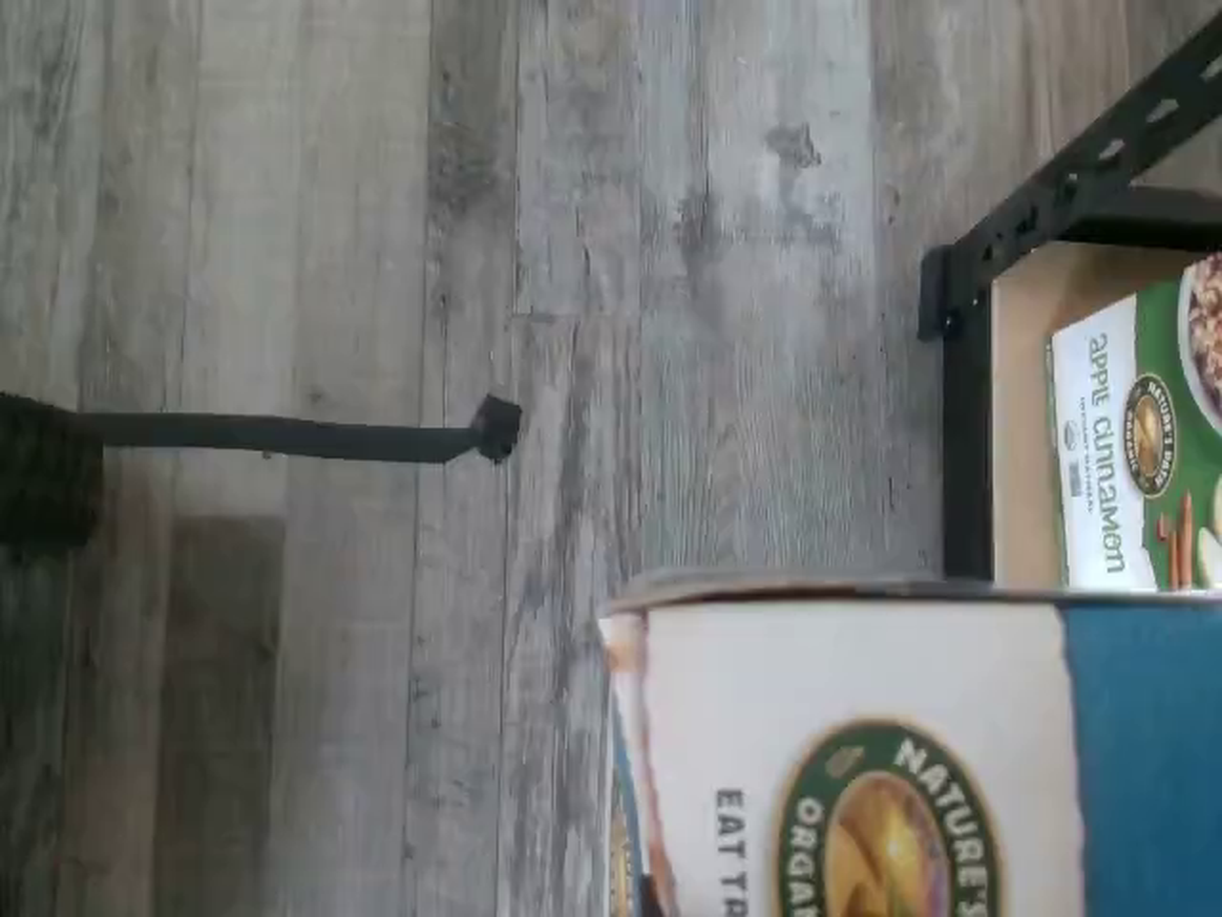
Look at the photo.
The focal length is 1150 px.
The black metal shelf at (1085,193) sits forty-six centimetres from the camera.
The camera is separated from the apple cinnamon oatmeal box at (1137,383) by forty-seven centimetres.
